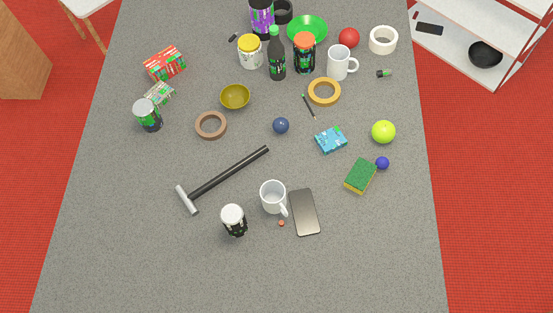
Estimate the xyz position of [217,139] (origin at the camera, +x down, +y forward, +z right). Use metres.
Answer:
(-0.058, 1.428, -0.199)

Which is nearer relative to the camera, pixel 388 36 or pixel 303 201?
pixel 303 201

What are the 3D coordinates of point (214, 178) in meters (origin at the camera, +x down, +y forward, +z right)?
(0.069, 1.337, -0.196)

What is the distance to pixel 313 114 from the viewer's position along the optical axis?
1.45 meters

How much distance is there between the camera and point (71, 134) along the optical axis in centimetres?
239.4

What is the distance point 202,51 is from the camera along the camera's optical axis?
161.6 cm

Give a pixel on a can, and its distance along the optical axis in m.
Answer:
[147,115], 1.365 m

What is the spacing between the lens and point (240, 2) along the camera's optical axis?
1728 millimetres

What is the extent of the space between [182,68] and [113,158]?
41.4 cm

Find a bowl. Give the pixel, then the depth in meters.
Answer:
(235, 96), 1.504 meters

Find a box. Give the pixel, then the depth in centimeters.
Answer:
(160, 94), 149.7 centimeters

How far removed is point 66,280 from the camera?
4.054 feet

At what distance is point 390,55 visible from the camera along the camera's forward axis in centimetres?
155.6

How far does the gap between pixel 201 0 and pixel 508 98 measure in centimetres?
172.3

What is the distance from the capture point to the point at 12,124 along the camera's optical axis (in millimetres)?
2449

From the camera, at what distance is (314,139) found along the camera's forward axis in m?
1.40

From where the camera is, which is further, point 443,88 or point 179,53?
point 443,88

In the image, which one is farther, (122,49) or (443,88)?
(443,88)

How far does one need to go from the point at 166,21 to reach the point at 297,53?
1.977 feet

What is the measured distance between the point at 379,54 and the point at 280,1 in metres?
0.44
